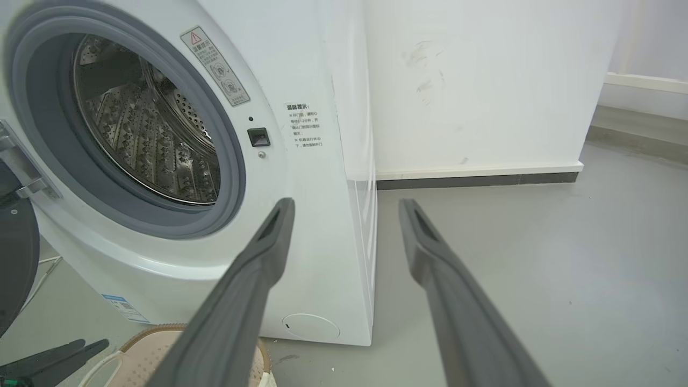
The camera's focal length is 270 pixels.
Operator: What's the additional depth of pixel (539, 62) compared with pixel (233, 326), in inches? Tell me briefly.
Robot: About 25.8 inches.
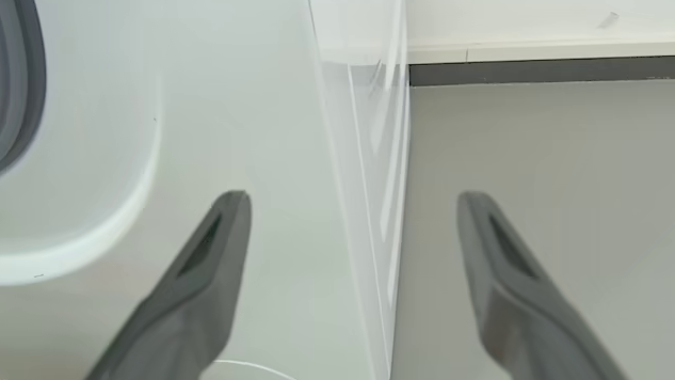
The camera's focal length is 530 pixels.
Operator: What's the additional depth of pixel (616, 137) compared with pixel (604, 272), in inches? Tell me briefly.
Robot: About 6.3 inches.
